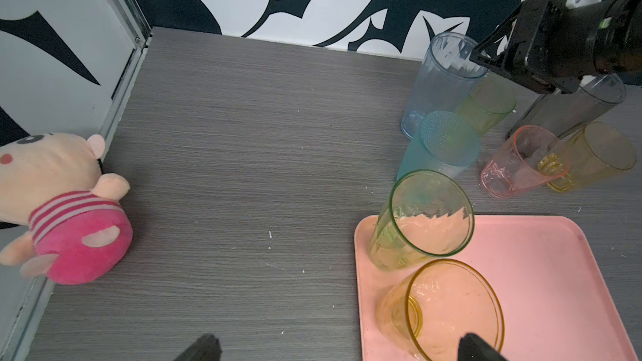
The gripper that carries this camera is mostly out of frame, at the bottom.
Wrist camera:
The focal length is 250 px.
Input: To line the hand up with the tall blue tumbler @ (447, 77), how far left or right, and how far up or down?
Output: right by 0.150 m, then up by 0.084 m
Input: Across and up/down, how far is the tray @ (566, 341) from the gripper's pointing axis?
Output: right by 0.321 m, then down by 0.221 m
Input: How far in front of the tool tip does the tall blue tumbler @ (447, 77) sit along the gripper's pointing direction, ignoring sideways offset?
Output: 0.298 m
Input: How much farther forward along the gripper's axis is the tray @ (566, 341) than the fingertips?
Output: 0.164 m
